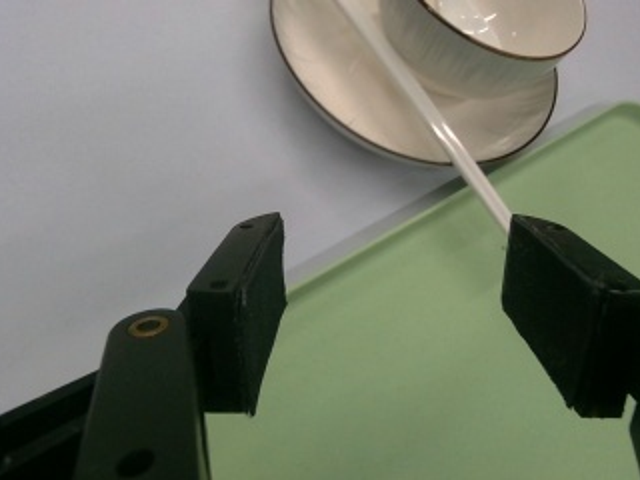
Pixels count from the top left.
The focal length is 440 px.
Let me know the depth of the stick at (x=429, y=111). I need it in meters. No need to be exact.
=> 0.23 metres.
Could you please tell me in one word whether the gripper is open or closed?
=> Open
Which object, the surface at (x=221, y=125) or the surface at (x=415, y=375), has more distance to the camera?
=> The surface at (x=221, y=125).
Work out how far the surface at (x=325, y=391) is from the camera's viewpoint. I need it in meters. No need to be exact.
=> 0.20 metres.
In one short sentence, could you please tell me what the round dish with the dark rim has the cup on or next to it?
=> The cup is sitting on the round dish.
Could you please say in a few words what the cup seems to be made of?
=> Glazed ceramic or porcelain
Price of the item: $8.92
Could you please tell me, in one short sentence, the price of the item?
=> The price of the item is $8.92.
